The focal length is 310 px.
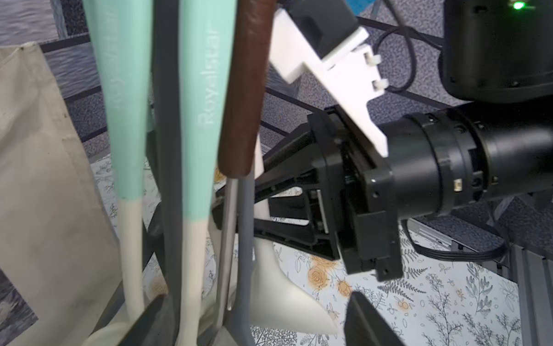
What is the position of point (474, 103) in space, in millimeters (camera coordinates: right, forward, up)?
(116, 188, 40)

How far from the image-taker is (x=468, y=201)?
0.597ft

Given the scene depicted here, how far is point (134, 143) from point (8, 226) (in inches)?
8.18

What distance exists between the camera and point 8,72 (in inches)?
7.64

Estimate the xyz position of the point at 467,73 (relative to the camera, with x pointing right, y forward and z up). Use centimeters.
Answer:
(10.1, 16.8, 5.1)

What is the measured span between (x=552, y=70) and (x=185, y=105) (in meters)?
0.170

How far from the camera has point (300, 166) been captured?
174mm

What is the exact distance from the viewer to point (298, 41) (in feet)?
0.484

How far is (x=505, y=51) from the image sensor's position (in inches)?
5.99

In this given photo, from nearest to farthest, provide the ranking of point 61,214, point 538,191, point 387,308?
point 538,191 < point 61,214 < point 387,308

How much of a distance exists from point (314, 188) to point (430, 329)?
0.375 meters

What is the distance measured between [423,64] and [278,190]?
43.3cm

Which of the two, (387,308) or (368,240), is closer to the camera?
(368,240)

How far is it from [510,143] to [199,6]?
0.169 m

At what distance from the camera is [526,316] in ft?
1.609

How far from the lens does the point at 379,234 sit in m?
0.164

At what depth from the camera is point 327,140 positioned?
0.182 meters

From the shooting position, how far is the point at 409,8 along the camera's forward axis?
0.470m

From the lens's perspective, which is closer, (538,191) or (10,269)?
(538,191)

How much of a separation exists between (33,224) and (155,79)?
0.226m

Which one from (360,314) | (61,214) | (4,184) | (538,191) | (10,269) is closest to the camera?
(360,314)

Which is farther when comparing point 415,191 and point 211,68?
point 415,191

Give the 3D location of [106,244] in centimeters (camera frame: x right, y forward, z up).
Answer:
(-18.0, 32.4, -6.9)
